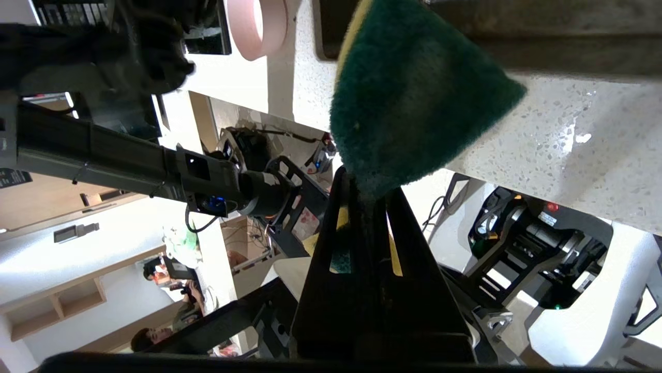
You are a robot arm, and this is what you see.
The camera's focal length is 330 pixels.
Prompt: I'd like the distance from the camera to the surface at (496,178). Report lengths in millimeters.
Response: 305 mm.

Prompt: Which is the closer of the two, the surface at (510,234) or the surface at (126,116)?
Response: The surface at (510,234).

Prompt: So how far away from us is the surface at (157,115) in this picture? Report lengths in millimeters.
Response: 1272 mm.

